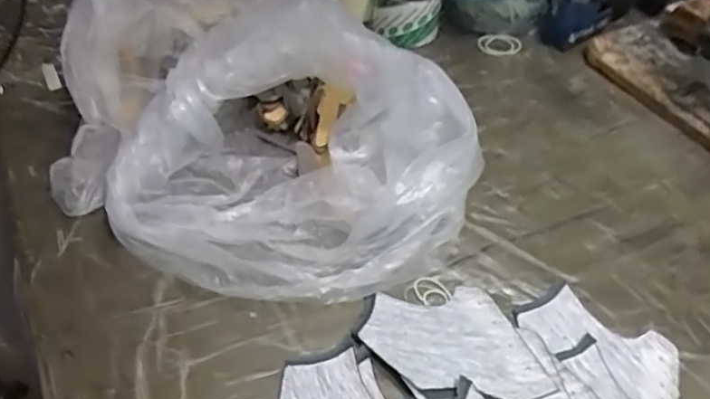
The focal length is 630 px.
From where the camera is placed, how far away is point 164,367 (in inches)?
17.51

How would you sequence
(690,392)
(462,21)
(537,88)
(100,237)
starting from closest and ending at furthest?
(690,392) < (100,237) < (537,88) < (462,21)

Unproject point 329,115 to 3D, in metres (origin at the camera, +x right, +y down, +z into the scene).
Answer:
(-0.026, -0.081, 0.610)

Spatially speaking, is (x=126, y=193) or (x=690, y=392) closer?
(x=690, y=392)

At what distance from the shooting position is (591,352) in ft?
1.592

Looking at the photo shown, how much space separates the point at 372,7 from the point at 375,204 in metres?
0.345

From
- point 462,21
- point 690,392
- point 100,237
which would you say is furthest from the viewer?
point 462,21

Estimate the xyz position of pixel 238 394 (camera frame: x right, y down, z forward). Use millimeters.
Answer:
(-83, 138, 439)

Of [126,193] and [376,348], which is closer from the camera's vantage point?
[376,348]

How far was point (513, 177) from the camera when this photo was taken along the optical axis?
2.043 ft

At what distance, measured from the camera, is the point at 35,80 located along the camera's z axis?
68.3 cm

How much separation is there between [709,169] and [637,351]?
243 mm

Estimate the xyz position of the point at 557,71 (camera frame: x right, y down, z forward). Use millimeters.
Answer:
(228, -147, 758)

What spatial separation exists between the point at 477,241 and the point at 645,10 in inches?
17.92

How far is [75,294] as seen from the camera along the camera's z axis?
0.490 metres

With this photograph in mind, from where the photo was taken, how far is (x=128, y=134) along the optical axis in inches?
21.77

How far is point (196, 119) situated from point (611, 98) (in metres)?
0.447

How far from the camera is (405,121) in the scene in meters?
0.543

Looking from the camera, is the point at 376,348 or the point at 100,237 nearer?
the point at 376,348

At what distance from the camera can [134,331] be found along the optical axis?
46.6 cm

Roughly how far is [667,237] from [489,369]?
0.730 ft

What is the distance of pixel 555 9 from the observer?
75.4 cm

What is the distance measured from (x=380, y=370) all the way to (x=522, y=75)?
16.74 inches
